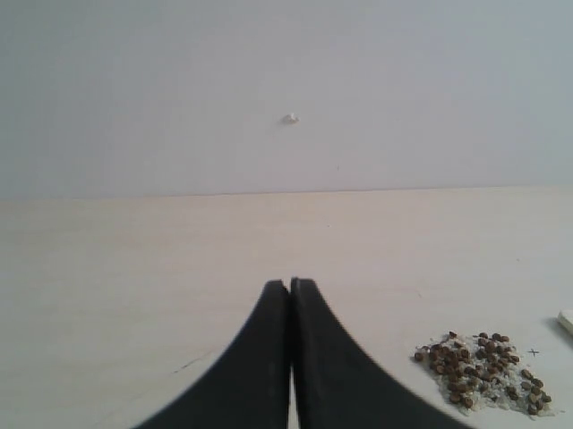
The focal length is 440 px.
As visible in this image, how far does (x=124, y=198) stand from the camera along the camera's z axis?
26.65 inches

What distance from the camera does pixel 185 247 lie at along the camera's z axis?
0.56 metres

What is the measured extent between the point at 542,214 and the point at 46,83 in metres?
0.74

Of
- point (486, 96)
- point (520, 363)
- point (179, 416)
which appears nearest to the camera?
point (179, 416)

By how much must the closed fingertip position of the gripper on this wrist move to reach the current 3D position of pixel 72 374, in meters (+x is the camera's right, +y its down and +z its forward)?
(-0.176, 0.117, 0.247)

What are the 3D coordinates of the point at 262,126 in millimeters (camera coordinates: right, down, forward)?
(-33, -103, 662)

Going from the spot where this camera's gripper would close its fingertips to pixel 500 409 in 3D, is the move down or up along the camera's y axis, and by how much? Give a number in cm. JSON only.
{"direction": "down", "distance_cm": 13.7}

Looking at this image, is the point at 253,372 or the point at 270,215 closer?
the point at 253,372

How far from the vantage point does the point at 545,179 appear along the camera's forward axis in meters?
0.81

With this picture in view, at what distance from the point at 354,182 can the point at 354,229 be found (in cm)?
14.3

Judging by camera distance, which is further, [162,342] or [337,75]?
[337,75]

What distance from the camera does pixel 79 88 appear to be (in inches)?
23.22

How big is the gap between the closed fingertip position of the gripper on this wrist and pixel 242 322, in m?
0.33

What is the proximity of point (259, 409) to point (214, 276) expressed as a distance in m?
0.45

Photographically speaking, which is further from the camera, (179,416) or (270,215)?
(270,215)

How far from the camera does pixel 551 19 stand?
2.195 feet

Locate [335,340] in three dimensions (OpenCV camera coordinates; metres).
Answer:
(0.010, 0.028, 0.084)

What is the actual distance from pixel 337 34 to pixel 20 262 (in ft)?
1.63

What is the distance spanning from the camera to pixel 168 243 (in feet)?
1.84

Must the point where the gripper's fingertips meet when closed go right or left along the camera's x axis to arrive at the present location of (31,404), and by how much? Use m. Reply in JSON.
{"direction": "left", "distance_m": 0.195}

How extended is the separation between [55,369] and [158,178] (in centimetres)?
34.5

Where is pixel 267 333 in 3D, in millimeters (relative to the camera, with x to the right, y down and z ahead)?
(-3, 28, 87)

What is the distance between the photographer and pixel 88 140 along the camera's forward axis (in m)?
0.63

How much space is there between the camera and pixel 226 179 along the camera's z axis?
2.273 feet

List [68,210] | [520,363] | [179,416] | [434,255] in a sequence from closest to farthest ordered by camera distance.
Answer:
[179,416] → [520,363] → [434,255] → [68,210]

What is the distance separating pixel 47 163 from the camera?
0.63 m

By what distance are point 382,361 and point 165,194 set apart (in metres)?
0.43
